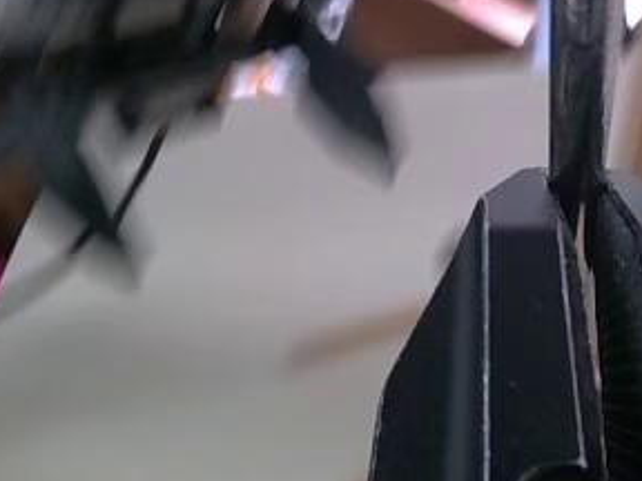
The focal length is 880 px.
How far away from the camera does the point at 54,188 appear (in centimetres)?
25.9

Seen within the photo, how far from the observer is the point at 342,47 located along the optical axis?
287 millimetres

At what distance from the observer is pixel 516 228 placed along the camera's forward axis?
7.8cm

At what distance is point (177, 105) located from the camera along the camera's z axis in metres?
0.27

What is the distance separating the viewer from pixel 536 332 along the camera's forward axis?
0.07 m

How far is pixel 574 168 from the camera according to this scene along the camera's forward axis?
0.09 m

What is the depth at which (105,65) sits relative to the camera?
256mm
